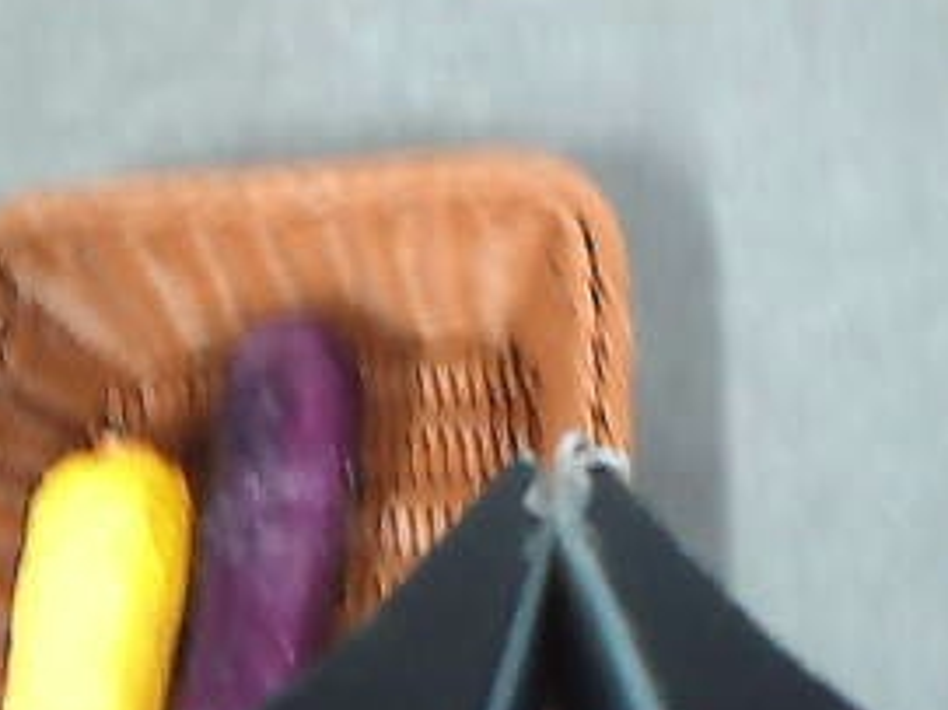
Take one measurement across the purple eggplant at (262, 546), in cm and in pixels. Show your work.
True size ≈ 3.8 cm
Endpoints: (200, 537), (342, 559)
Size in the image = √((342 − 200)² + (559 − 537)²) = 144 px
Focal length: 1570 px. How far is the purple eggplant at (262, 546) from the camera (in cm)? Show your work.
Depth = focal length × true size ÷ size in the image = 1570 × 3.8 ÷ 144 = 41.4 cm
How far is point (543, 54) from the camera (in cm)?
51.3
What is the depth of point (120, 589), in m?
0.40
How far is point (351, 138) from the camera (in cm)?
50.8
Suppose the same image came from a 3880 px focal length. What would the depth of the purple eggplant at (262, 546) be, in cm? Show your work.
Depth = focal length × true size ÷ size in the image = 3880 × 3.8 ÷ 144 = 102.4 cm
